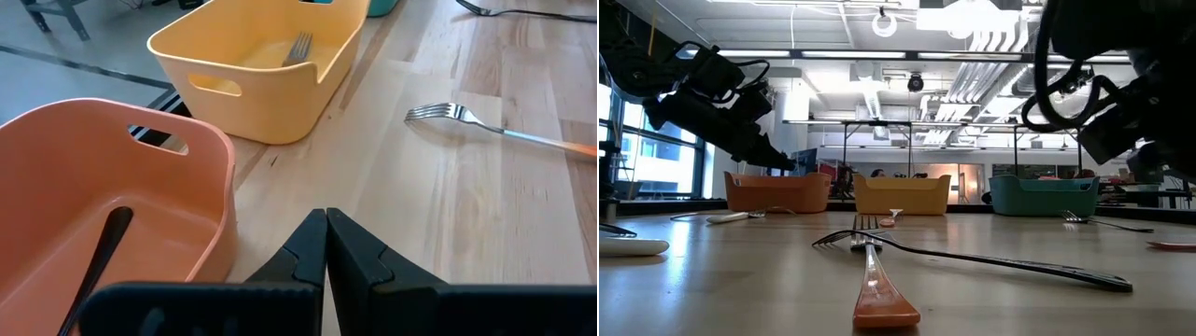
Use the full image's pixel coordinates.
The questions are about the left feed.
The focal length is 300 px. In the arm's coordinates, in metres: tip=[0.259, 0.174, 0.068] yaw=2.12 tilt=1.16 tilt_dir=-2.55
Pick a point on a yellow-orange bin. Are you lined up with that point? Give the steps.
Yellow-orange bin: pixel (270, 79)
Going straight down, the gripper lands at: (333, 312)
Offset right in the picture ≈ -0.030 m
Offset up in the picture ≈ 0.121 m
Picture right, in the arm's axes = (cos(yaw), sin(yaw)) = (cos(2.12), sin(2.12)) = (-0.522, 0.853)
Picture up, in the arm's axes = (-sin(yaw), cos(yaw)) = (-0.853, -0.522)
Move = offset right × picture right + offset up × picture up = -0.030 × (-0.522, 0.853) + 0.121 × (-0.853, -0.522) = (-0.088, -0.089) m
Target = tip + move = (0.259, 0.174) + (-0.088, -0.089) = (0.171, 0.085) m
Length of the move = √((-0.088)² + (-0.089)²) = 0.125 m
Lined up (within 0.02 m)? 0.125 ≥ 0.02, so no
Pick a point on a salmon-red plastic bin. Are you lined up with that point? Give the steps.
Salmon-red plastic bin: pixel (112, 202)
Going straight down, the gripper lands at: (333, 312)
Offset right in the picture ≈ -0.158 m
Offset up in the picture ≈ 0.079 m
Picture right, in the arm's axes = (cos(yaw), sin(yaw)) = (cos(2.12), sin(2.12)) = (-0.522, 0.853)
Picture up, in the arm's axes = (-sin(yaw), cos(yaw)) = (-0.853, -0.522)
Move = offset right × picture right + offset up × picture up = -0.158 × (-0.522, 0.853) + 0.079 × (-0.853, -0.522) = (0.015, -0.176) m
Target = tip + move = (0.259, 0.174) + (0.015, -0.176) = (0.274, -0.002) m
Length of the move = √(0.015² + (-0.176)²) = 0.177 m
Lined up (within 0.02 m)? 0.177 ≥ 0.02, so no
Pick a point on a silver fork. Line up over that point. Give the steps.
Silver fork: pixel (296, 48)
Going straight down, the gripper lands at: (333, 312)
Offset right in the picture ≈ -0.021 m
Offset up in the picture ≈ 0.303 m
Picture right, in the arm's axes = (cos(yaw), sin(yaw)) = (cos(2.12), sin(2.12)) = (-0.522, 0.853)
Picture up, in the arm's axes = (-sin(yaw), cos(yaw)) = (-0.853, -0.522)
Move = offset right × picture right + offset up × picture up = -0.021 × (-0.522, 0.853) + 0.303 × (-0.853, -0.522) = (-0.247, -0.176) m
Target = tip + move = (0.259, 0.174) + (-0.247, -0.176) = (0.012, -0.002) m
Length of the move = √((-0.247)² + (-0.176)²) = 0.303 m
Lined up before moving (within 0.02 m)? 0.303 ≥ 0.02, so no
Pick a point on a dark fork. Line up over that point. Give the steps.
Dark fork: pixel (98, 261)
Going straight down, the gripper lands at: (333, 312)
Offset right in the picture ≈ -0.150 m
Offset up in the picture ≈ 0.033 m
Picture right, in the arm's axes = (cos(yaw), sin(yaw)) = (cos(2.12), sin(2.12)) = (-0.522, 0.853)
Picture up, in the arm's axes = (-sin(yaw), cos(yaw)) = (-0.853, -0.522)
Move = offset right × picture right + offset up × picture up = -0.150 × (-0.522, 0.853) + 0.033 × (-0.853, -0.522) = (0.050, -0.145) m
Target = tip + move = (0.259, 0.174) + (0.050, -0.145) = (0.309, 0.029) m
Length of the move = √(0.050² + (-0.145)²) = 0.153 m
Lined up before moving (within 0.02 m)? 0.153 ≥ 0.02, so no
